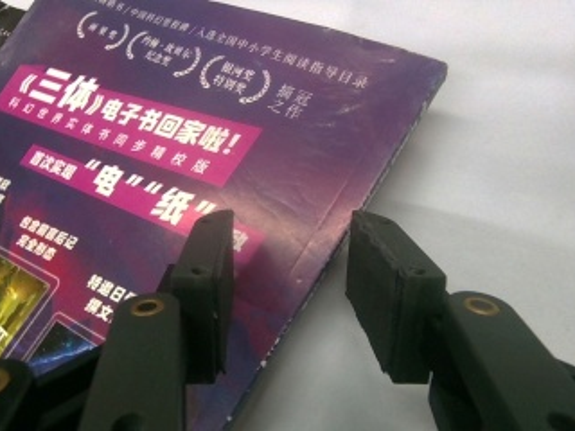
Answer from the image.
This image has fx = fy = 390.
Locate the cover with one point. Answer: (144, 153)
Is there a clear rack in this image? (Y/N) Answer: N
